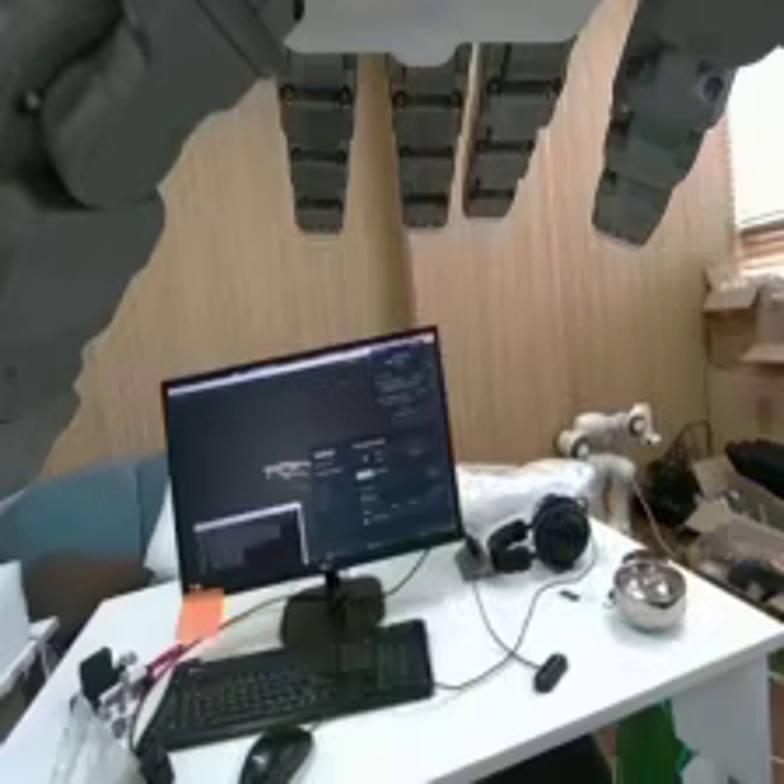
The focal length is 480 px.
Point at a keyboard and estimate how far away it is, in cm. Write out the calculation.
Pixel: (292, 687)
Opposite edges: (154, 711), (428, 655)
Size in pixels = √((428 − 154)² + (711 − 655)²) = 280 px
True size ≈ 43.8 cm
Depth = focal length × true size ÷ size in pixels = 480 × 43.8 ÷ 280 = 75.1 cm
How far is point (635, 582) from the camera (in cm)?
79.2
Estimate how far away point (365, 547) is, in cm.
93.0
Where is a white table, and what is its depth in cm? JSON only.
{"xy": [509, 719], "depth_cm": 64.8}
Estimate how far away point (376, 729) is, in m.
0.670
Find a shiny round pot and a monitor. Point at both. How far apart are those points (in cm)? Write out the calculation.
Shiny round pot: at (652, 593), depth ≈ 76.9 cm
Monitor: at (316, 463), depth ≈ 93.2 cm
Difference across the image ≈ 58.6 cm
Depth difference = 93.2 − 76.9 = 16.3 cm
Straight-line distance = √(difference across the image² + depth difference²) = √(58.6² + 16.3²) = 60.8 cm
